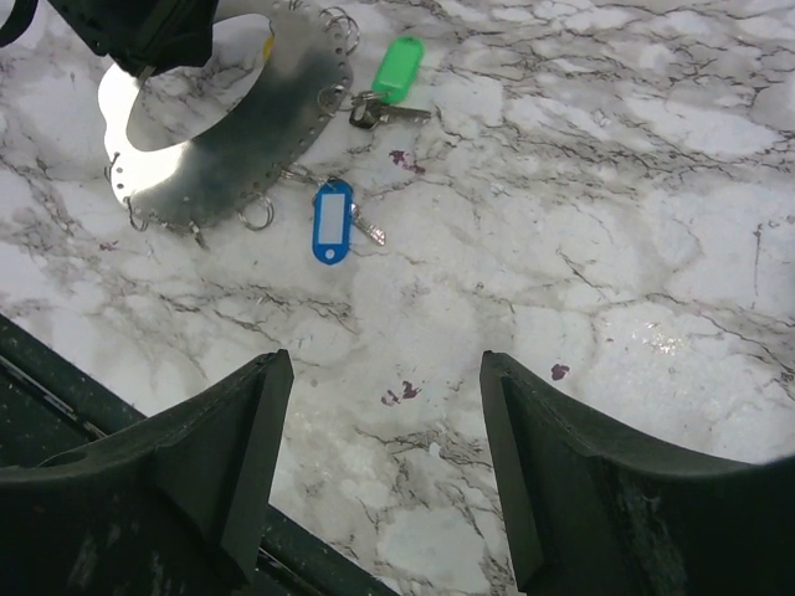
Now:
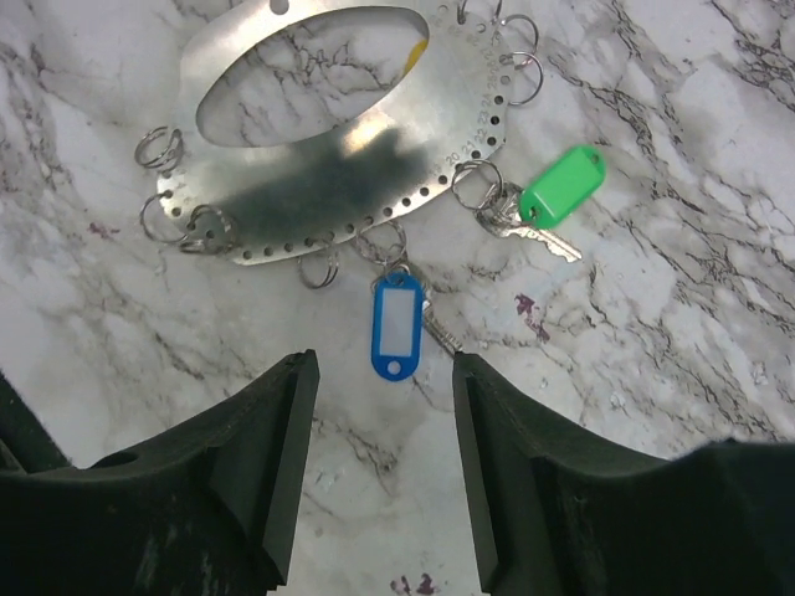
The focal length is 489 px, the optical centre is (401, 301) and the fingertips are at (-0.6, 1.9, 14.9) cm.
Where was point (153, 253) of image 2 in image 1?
[142, 245]
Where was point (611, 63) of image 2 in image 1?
out of view
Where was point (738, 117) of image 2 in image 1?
out of view
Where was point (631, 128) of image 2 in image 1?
[424, 8]
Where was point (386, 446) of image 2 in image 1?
[339, 298]
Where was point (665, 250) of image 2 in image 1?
[484, 71]
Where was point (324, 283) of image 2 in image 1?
[267, 223]
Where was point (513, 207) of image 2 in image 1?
[369, 101]
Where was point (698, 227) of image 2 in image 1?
[502, 44]
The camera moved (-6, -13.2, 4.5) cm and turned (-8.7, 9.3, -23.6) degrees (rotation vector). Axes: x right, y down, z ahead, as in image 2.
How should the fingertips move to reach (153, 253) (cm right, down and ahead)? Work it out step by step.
Match in image 1: (142, 245)
Lens distortion: small
With the camera's turn undone = (142, 245) rotated by (8.7, -9.3, 23.6) degrees = (85, 25)
Shift in y = 25 − 253 = -228 px
Pixels from centre = 25 − 301 = -276 px
Depth = (focal length × move down − pixels from centre × move ahead) ÷ shift = (489 × (-13.2) − (-276) × 4.5) ÷ (-228) = (-6454.8 − (-1242)) ÷ (-228) = -5212.8 ÷ (-228) = 22.9 cm
Right of the camera = (x − centre x) × depth ÷ focal length = (153 − 401) × 22.9 ÷ 489 = -11.6 cm
Down from the camera = (y − centre y) × depth ÷ focal length = (253 − 301) × 22.9 ÷ 489 = -2.2 cm
Offset = (right, down, depth) − fingertips = (-11.6, -2.2, 22.9) − (-0.6, 1.9, 14.9) = (-11.0, -4.1, 8.0) cm
Between the fingers? no
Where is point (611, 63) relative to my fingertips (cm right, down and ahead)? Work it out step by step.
Match in image 1: out of view, so can't triangulate
Depth ≈ 23.2 cm
Right of the camera ≈ 10.1 cm
Down from the camera ≈ -11.4 cm
Offset = (right, down, depth) − fingertips = (10.1, -11.4, 23.2) − (-0.6, 1.9, 14.9) = (10.7, -13.3, 8.3) cm
Between the fingers? no
